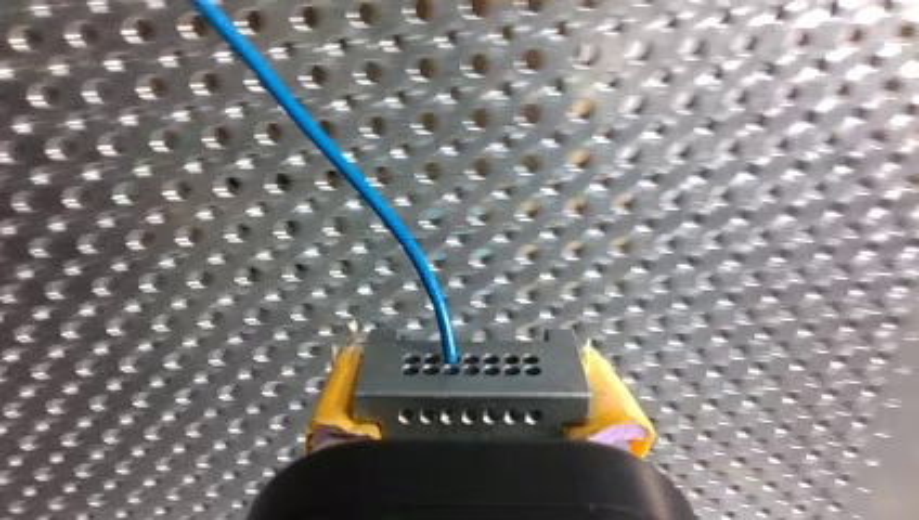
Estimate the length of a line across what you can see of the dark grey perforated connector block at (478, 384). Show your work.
Real size ~ 4.1 cm
Edges: (354, 384), (586, 384)
Size in the image = 586 - 354 = 232 px
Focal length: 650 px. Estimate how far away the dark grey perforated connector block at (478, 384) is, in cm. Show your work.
Depth = focal length * real size / size in the image = 650 * 4.1 / 232 = 11.5 cm
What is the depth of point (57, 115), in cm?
24.6
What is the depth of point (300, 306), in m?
0.290
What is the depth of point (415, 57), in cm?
24.2
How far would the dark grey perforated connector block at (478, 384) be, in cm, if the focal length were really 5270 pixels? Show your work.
Depth = focal length * real size / size in the image = 5270 * 4.1 / 232 = 93.1 cm
